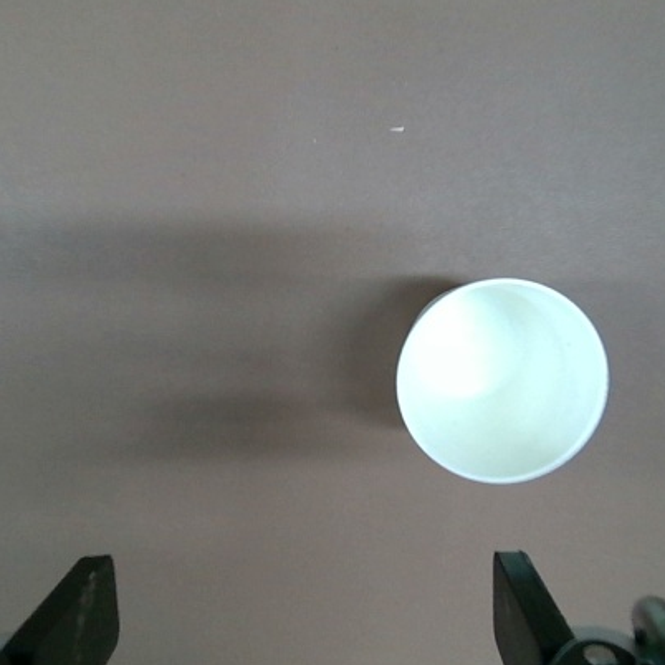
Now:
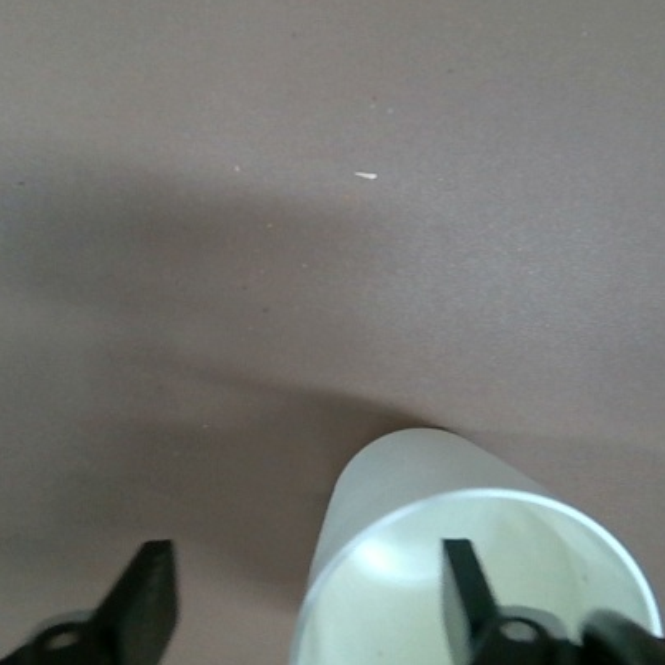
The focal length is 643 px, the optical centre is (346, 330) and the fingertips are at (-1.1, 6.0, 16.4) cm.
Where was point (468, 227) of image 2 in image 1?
[470, 150]
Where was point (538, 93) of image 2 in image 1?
[502, 52]
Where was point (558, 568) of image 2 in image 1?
[549, 342]
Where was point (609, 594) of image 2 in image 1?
[583, 349]
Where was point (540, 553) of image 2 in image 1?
[533, 337]
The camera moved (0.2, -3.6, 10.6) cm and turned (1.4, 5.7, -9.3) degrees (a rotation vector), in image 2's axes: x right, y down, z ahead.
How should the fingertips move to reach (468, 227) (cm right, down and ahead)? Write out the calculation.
Same point in image 1: (470, 150)
Lens distortion: small
Corrected for the turn = (470, 150) rotated by (-1.4, -5.7, 9.3) degrees = (430, 186)
Shift in y = 186 - 227 = -41 px
Pixels from centre = 186 - 330 = -144 px
Depth = (focal length · move down - pixels from centre · move ahead) / shift = (643 · (-3.6) - (-144) · 10.6) / (-41) = (-2314.8 - (-1526.4)) / (-41) = -788.4 / (-41) = 19.2 cm
Right of the camera = (x - centre x) · depth / focal length = (468 - 346) · 19.2 / 643 = 3.6 cm
Down from the camera = (y - centre y) · depth / focal length = (227 - 330) · 19.2 / 643 = -3.1 cm
From the fingertips = (right, down, depth) - fingertips = (3.6, -3.1, 19.2) - (-1.1, 6.0, 16.4) = (4.7, -9.1, 2.8) cm
Between the fingers? no
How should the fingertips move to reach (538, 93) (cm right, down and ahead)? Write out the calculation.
Same point in image 1: (502, 52)
Lens distortion: small
Corrected for the turn = (502, 52) rotated by (-1.4, -5.7, 9.3) degrees = (475, 99)
Shift in x = 475 - 538 = -63 px
Pixels from centre = 475 - 346 = 129 px
Depth = (focal length · move right - pixels from centre · move ahead) / shift = (643 · 0.2 - 129 · 10.6) / (-63) = (128.6 - 1367.4) / (-63) = -1238.8 / (-63) = 19.7 cm
Right of the camera = (x - centre x) · depth / focal length = (538 - 346) · 19.7 / 643 = 5.9 cm
Down from the camera = (y - centre y) · depth / focal length = (93 - 330) · 19.7 / 643 = -7.3 cm
From the fingertips = (right, down, depth) - fingertips = (5.9, -7.3, 19.7) - (-1.1, 6.0, 16.4) = (7.0, -13.3, 3.3) cm
Between the fingers? no
